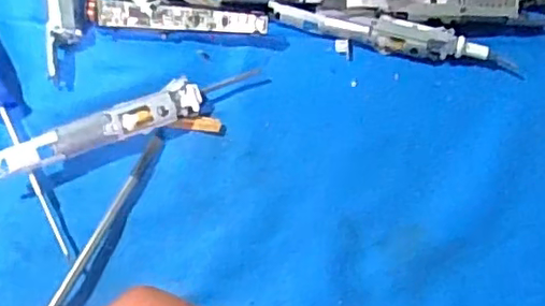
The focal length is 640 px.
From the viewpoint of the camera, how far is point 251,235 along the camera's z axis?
334mm

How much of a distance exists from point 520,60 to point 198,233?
22.0 cm

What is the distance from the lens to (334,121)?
0.367m

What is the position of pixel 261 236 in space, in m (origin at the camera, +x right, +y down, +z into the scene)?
(-0.006, 0.044, 0.333)

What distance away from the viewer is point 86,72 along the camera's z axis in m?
0.387

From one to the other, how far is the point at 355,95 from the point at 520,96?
0.097 metres

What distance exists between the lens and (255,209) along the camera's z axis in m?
0.340

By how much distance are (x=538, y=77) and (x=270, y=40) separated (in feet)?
0.534

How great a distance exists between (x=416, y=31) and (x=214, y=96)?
0.126 meters

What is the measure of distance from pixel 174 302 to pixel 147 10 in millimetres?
200

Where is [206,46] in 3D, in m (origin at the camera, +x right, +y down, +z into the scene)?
(-0.040, -0.064, 0.392)

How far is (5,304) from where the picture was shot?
1.052ft

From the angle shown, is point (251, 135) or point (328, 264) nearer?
point (328, 264)

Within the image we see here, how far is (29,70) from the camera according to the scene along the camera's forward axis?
15.29 inches

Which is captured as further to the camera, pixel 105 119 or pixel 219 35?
pixel 219 35

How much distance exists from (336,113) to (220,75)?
73mm

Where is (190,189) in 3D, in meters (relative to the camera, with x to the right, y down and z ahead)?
(-0.044, 0.020, 0.347)

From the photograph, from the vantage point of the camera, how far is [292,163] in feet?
1.159

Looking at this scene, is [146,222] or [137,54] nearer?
[146,222]

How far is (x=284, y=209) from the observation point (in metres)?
0.340

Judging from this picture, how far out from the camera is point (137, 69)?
0.387 metres
